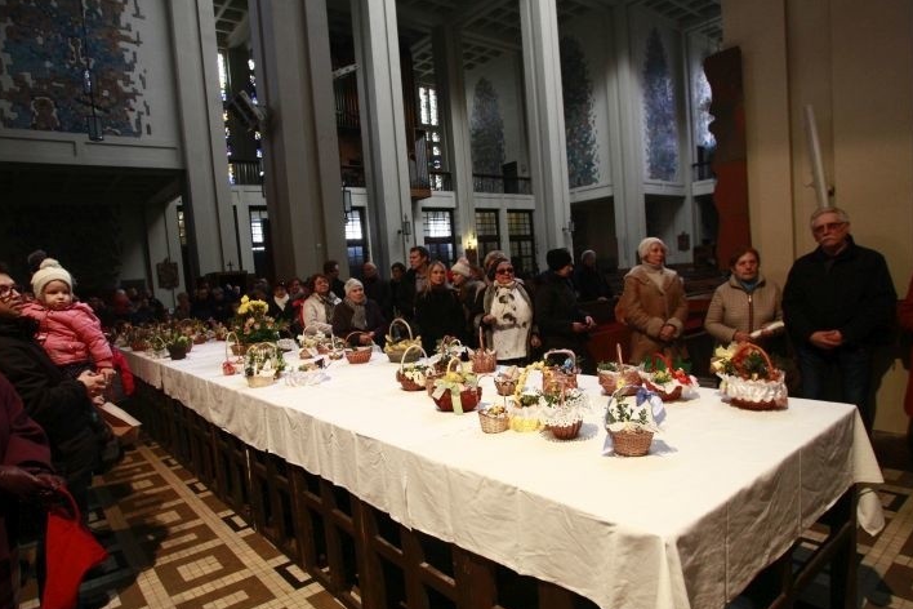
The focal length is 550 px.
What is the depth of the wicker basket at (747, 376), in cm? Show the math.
Endpoints: (715, 373), (784, 373)
True size ≈ 25.6 cm
Apparent size = 784 - 715 = 69 px
Distance = focal length · true size / apparent size = 550 · 25.6 / 69 = 204.1 cm
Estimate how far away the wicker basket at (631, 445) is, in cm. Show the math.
Endpoints: (608, 436), (653, 436)
True size ≈ 13.9 cm
Apparent size = 653 - 608 = 45 px
Distance = focal length · true size / apparent size = 550 · 13.9 / 45 = 169.9 cm
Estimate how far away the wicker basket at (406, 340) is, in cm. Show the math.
Endpoints: (397, 317), (397, 363)
True size ≈ 30.5 cm
Apparent size = 363 - 317 = 46 px
Distance = focal length · true size / apparent size = 550 · 30.5 / 46 = 364.7 cm
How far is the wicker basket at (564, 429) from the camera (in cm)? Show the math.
Endpoints: (545, 429), (582, 425)
True size ≈ 12.9 cm
Apparent size = √((582 - 545)² + (429 - 425)²) = 37 px
Distance = focal length · true size / apparent size = 550 · 12.9 / 37 = 191.8 cm
